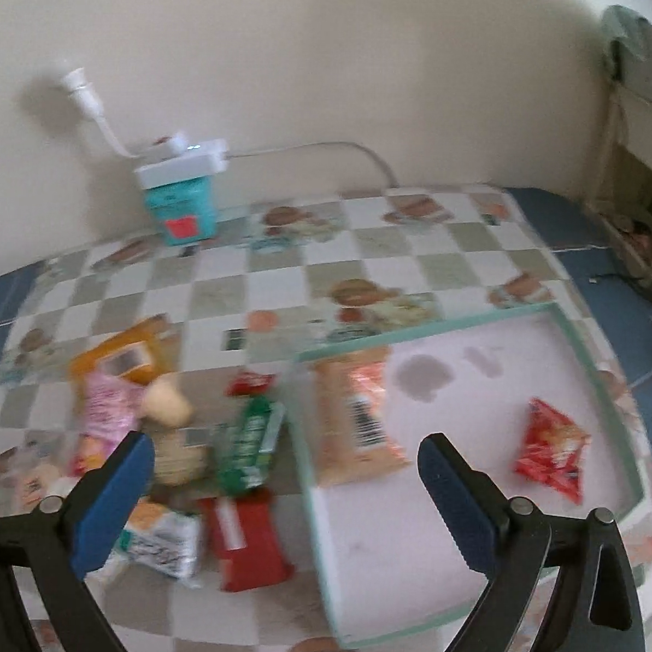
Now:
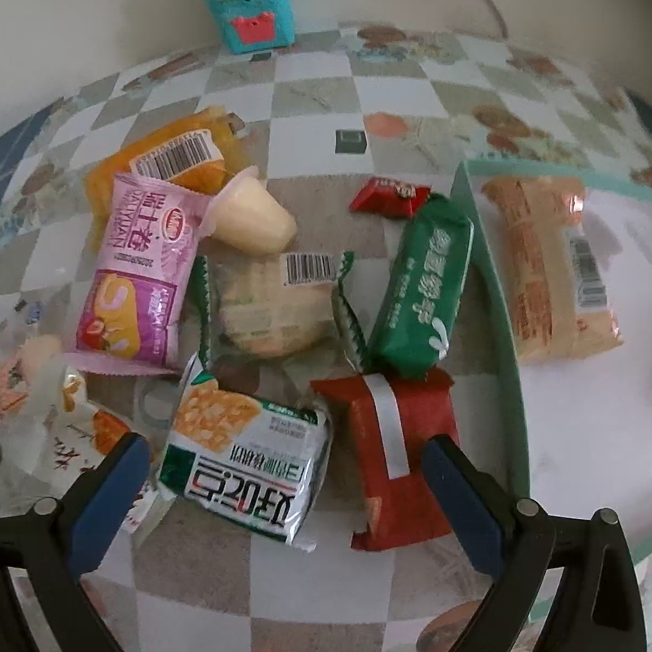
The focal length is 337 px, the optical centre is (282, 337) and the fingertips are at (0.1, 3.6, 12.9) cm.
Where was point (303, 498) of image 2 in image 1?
[189, 557]
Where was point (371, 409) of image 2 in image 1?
[221, 513]
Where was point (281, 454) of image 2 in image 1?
[176, 534]
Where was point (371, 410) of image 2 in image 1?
[221, 513]
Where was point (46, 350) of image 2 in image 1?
[53, 473]
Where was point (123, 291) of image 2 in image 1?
[95, 446]
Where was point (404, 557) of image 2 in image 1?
[259, 599]
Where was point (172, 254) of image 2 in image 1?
[122, 427]
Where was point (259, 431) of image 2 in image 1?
[165, 522]
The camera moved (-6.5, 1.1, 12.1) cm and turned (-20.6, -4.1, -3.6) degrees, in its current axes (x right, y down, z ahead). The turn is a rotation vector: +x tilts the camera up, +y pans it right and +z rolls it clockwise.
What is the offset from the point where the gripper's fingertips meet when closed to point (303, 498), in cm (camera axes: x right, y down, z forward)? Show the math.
Match in image 1: (189, 557)
Lens distortion: too large to triangulate
Estimated depth ≈ 11.8 cm
Right of the camera ≈ 0.8 cm
Down from the camera ≈ 6.1 cm
Offset = (right, down, depth) - fingertips = (0.8, 6.1, 11.8) - (0.1, 3.6, 12.9) = (0.7, 2.5, -1.1) cm
Between the fingers? no
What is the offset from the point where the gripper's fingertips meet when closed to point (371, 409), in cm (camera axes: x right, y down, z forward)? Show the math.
Match in image 1: (221, 513)
Lens distortion: too large to triangulate
Estimated depth ≈ 11.7 cm
Right of the camera = (x - centre x) × depth / focal length = (371 - 282) × 11.7 / 337 = 3.1 cm
Down from the camera = (y - centre y) × depth / focal length = (409 - 337) × 11.7 / 337 = 2.5 cm
Offset = (right, down, depth) - fingertips = (3.1, 2.5, 11.7) - (0.1, 3.6, 12.9) = (3.0, -1.1, -1.2) cm
Between the fingers? maybe
